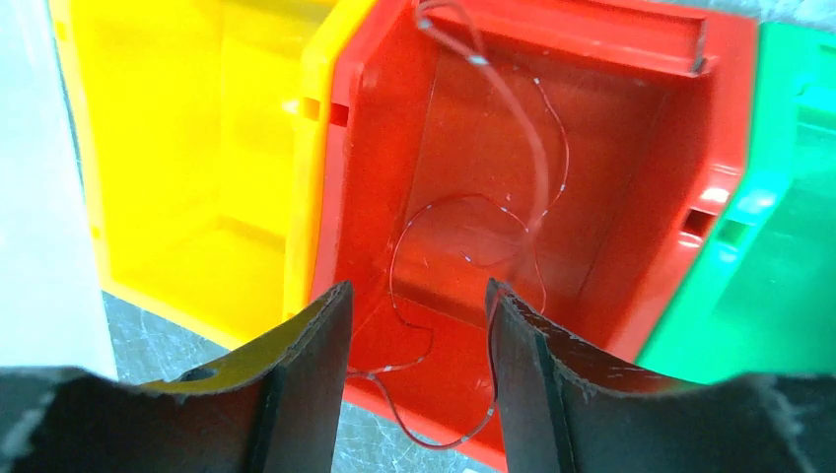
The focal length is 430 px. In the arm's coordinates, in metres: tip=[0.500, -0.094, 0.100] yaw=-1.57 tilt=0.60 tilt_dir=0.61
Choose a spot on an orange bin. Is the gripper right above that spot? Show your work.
Orange bin: pixel (640, 66)
Going straight down, the gripper lands at: (476, 218)
Gap right in the picture ≈ 0.061 m
Gap up in the picture ≈ 0.074 m
Picture right, in the arm's axes = (cos(yaw), sin(yaw)) = (cos(-1.57), sin(-1.57)) = (0.001, -1.000)
Picture up, in the arm's axes = (-sin(yaw), cos(yaw)) = (1.000, 0.001)
Move = gap right * picture right + gap up * picture up = 0.061 * (0.001, -1.000) + 0.074 * (1.000, 0.001) = (0.074, -0.061) m
New position = tip + move = (0.500, -0.094) + (0.074, -0.061) = (0.574, -0.155) m
Distance to move = sqrt(0.074^2 + (-0.061)^2) = 0.096 m
Lined up (within 0.02 m)? 0.096 >= 0.02, so no
